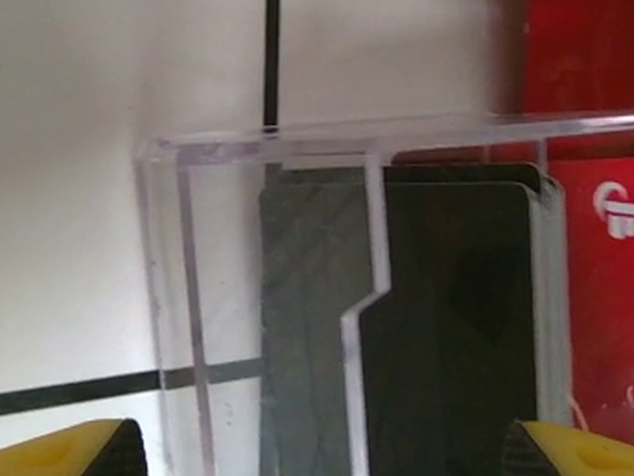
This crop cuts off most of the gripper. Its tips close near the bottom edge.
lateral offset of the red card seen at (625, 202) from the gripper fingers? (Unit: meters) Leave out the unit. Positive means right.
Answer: 0.056
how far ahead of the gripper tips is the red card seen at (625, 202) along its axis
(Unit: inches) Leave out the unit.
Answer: 2.0
